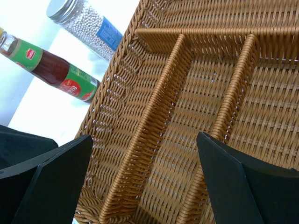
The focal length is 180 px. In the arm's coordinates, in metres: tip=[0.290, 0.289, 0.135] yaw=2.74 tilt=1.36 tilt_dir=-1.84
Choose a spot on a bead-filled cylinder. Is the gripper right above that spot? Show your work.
Bead-filled cylinder: pixel (84, 24)
Where the gripper would land: (190, 159)
Error right in the image ≈ -0.101 m
Error up in the image ≈ 0.192 m
Image right, in the arm's axes = (cos(yaw), sin(yaw)) = (cos(2.74), sin(2.74)) = (-0.920, 0.391)
Image up, in the arm's axes = (-sin(yaw), cos(yaw)) = (-0.391, -0.920)
Move = error right * image right + error up * image up = -0.101 * (-0.920, 0.391) + 0.192 * (-0.391, -0.920) = (0.018, -0.216) m
New position = tip + move = (0.290, 0.289) + (0.018, -0.216) = (0.308, 0.073) m
Length of the move = sqrt(0.018^2 + (-0.216)^2) = 0.217 m
Lined up (within 0.02 m)? 0.217 >= 0.02, so no
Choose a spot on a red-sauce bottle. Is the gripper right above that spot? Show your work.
Red-sauce bottle: pixel (51, 70)
Where the gripper would land: (190, 159)
Error right in the image ≈ -0.179 m
Error up in the image ≈ 0.146 m
Image right, in the arm's axes = (cos(yaw), sin(yaw)) = (cos(2.74), sin(2.74)) = (-0.920, 0.391)
Image up, in the arm's axes = (-sin(yaw), cos(yaw)) = (-0.391, -0.920)
Move = error right * image right + error up * image up = -0.179 * (-0.920, 0.391) + 0.146 * (-0.391, -0.920) = (0.108, -0.204) m
New position = tip + move = (0.290, 0.289) + (0.108, -0.204) = (0.398, 0.085) m
Length of the move = sqrt(0.108^2 + (-0.204)^2) = 0.231 m
Lined up (within 0.02 m)? 0.231 >= 0.02, so no
